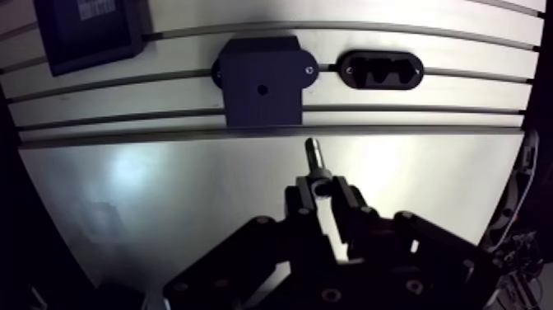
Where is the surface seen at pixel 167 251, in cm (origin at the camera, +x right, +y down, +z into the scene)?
(-16.5, 15.9, 50.4)

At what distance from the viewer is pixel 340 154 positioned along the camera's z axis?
392mm

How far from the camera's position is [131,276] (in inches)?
21.81

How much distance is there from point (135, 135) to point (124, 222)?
6.44 inches

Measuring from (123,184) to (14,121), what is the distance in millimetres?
221

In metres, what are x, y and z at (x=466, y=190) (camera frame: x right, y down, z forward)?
(0.312, 0.049, 0.415)

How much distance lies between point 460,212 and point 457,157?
116 mm

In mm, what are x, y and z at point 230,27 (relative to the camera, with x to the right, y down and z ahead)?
(-38, -144, 328)

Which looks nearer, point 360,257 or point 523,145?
point 360,257

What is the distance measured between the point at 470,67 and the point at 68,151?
562mm

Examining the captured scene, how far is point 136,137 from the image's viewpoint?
0.392 m

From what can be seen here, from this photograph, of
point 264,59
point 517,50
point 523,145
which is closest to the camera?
point 264,59

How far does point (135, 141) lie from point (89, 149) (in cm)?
7.9

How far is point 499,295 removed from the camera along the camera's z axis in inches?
69.80

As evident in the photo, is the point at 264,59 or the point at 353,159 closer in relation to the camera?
the point at 264,59

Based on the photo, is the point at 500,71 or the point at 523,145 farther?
the point at 523,145

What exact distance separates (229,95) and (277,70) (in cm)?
5.1

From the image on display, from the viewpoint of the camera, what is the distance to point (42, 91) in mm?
365

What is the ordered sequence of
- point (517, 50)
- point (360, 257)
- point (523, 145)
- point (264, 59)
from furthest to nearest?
point (523, 145) → point (517, 50) → point (264, 59) → point (360, 257)

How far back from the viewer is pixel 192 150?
15.53 inches

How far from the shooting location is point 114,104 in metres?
0.372

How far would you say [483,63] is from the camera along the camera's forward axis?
32.2 centimetres

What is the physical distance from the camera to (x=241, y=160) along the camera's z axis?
401mm
